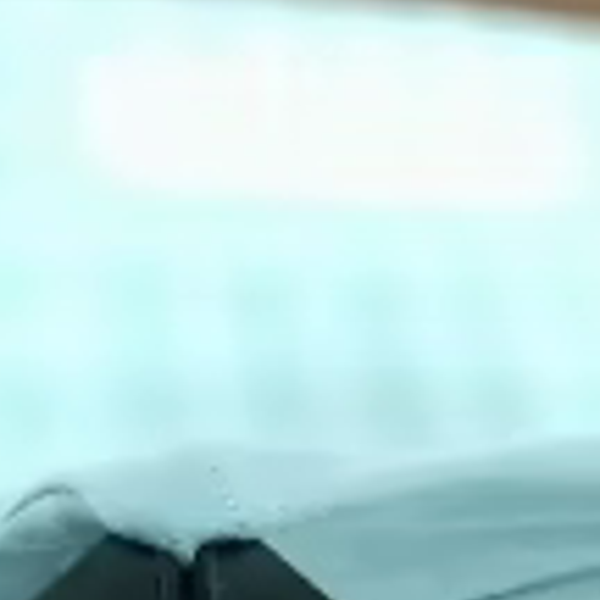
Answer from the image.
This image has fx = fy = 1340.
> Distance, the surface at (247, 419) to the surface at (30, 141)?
0.208 m.
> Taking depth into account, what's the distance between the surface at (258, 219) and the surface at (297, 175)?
0.049 m.
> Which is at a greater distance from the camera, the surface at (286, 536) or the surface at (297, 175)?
The surface at (297, 175).
